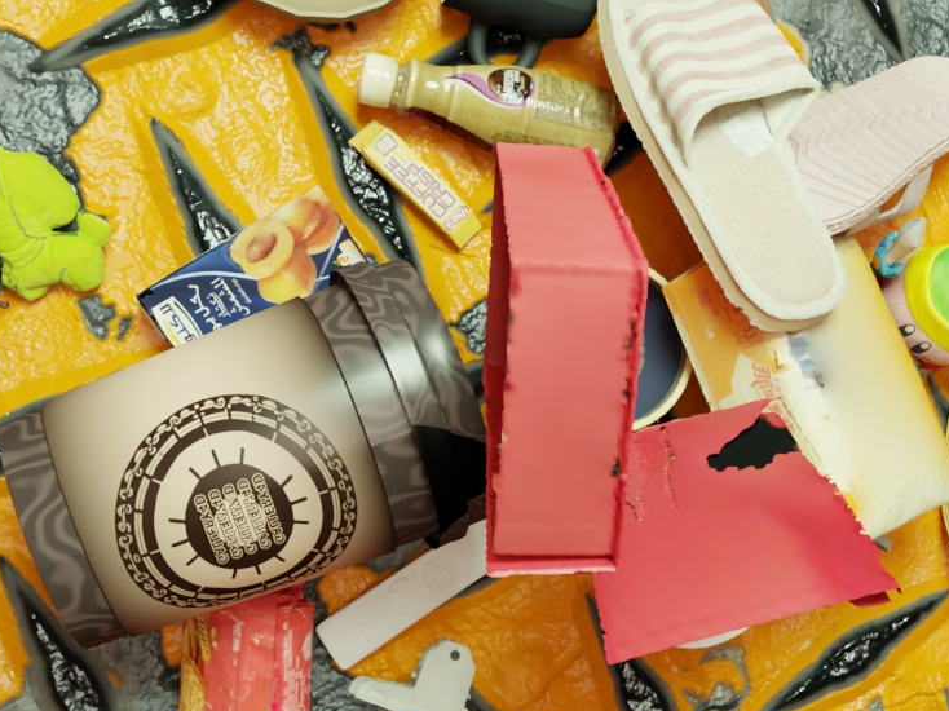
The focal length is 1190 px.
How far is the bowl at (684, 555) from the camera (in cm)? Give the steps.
Endpoints: (593, 577), (791, 577)
Actual size ≈ 13.0 cm
Size in the image = 791 - 593 = 198 px
Depth = focal length · actual size / size in the image = 1190 · 13.0 / 198 = 78.1 cm
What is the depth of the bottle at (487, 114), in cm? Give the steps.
Endpoints: (360, 81), (617, 124)
Actual size ≈ 16.9 cm
Size in the image = √((617 - 360)² + (124 - 81)²) = 261 px
Depth = focal length · actual size / size in the image = 1190 · 16.9 / 261 = 77.1 cm
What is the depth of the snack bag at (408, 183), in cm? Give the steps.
Endpoints: (361, 129), (474, 236)
Actual size ≈ 10.2 cm
Size in the image = √((474 - 361)² + (236 - 129)²) = 156 px
Depth = focal length · actual size / size in the image = 1190 · 10.2 / 156 = 77.8 cm
